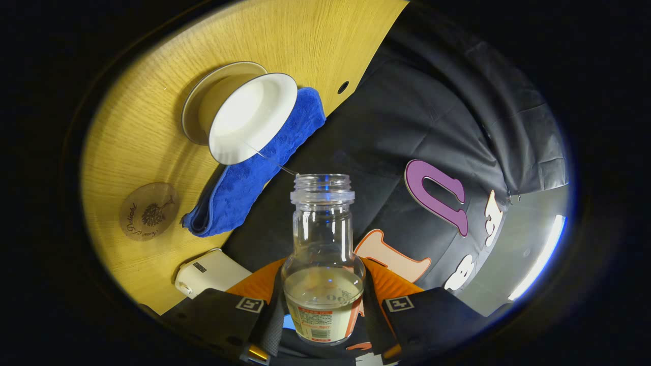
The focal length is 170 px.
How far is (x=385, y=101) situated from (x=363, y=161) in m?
0.251

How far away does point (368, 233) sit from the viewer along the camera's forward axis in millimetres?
460

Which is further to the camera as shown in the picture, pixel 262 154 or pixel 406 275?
pixel 406 275

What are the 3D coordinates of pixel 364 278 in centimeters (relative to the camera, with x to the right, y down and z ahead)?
(2.7, 7.4, 9.6)

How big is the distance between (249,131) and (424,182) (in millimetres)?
529

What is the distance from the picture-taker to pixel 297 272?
93 millimetres

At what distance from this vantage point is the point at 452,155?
454 mm

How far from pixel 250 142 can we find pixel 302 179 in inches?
4.31

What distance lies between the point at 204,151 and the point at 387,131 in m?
0.496

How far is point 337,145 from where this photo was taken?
50.6 cm

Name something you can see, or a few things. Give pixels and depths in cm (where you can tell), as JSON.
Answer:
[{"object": "blue cloth", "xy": [254, 178], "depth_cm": 32.6}, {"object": "teacup", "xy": [249, 118], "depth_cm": 14.2}, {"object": "water bottle", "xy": [322, 264]}]

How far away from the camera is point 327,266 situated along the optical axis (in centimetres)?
9.2

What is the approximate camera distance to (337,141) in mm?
508

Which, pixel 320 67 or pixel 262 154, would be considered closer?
pixel 320 67

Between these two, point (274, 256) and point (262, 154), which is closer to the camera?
point (262, 154)

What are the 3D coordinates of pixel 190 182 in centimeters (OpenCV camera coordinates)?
(-20.2, -0.8, 18.1)

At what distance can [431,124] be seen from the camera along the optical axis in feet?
1.382

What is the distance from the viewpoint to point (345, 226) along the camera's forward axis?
0.097 metres
